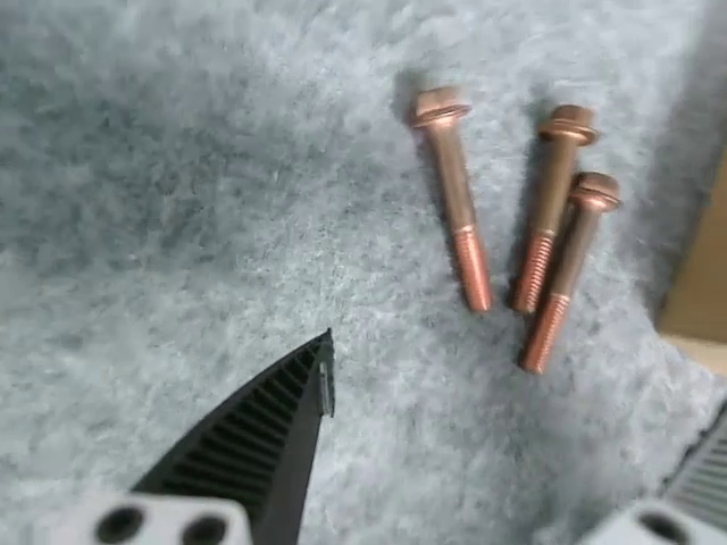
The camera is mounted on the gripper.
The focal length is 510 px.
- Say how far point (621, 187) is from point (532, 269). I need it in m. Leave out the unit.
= 0.061
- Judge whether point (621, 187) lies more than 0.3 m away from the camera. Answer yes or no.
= no
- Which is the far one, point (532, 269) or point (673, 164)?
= point (673, 164)
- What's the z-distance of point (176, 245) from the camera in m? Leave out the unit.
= 0.152
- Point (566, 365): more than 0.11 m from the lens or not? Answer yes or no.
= yes
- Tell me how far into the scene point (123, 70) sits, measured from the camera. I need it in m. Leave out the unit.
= 0.151
